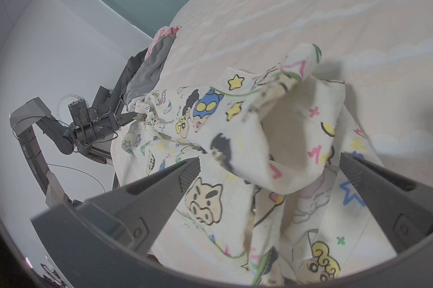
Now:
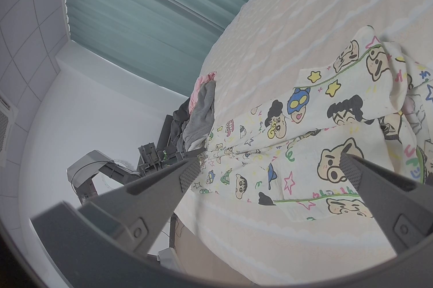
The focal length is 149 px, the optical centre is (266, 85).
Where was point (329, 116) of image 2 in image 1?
[211, 147]
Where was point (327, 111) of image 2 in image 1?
[213, 139]
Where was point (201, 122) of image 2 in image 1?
[145, 79]
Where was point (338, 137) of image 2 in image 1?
[214, 174]
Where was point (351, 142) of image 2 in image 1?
[218, 191]
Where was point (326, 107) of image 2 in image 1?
[215, 132]
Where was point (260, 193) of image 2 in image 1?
hidden
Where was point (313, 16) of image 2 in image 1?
[280, 1]
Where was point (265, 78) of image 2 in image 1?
[206, 56]
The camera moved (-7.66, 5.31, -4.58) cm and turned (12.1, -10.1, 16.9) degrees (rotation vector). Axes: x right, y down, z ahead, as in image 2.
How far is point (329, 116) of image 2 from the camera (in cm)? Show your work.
Match in image 1: (211, 147)
Lens distortion: too large to triangulate
Depth by eye ≈ 16.1 cm
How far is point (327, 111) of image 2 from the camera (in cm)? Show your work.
Match in image 1: (213, 139)
Lens distortion: small
Without the rotation = (213, 139) rotated by (-12.1, 10.1, -16.9) degrees = (260, 186)
Parallax in y = 186 - 111 = 75 px
Pixels from centre = 186 - 85 = 101 px
Depth = (focal length × move down - pixels from centre × move ahead) / parallax = (149 × 5.31 - 101 × (-4.58)) / 75 = (791.19 - (-462.58)) / 75 = 1253.77 / 75 = 16.7 cm
